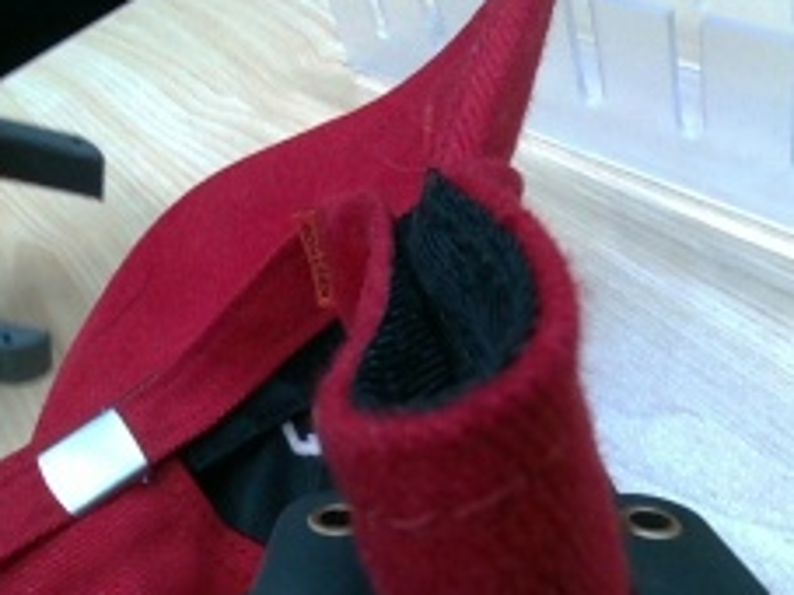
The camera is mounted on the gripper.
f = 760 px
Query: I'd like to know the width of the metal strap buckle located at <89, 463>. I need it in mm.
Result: 27 mm
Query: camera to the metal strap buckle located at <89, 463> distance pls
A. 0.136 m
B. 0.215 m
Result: B. 0.215 m
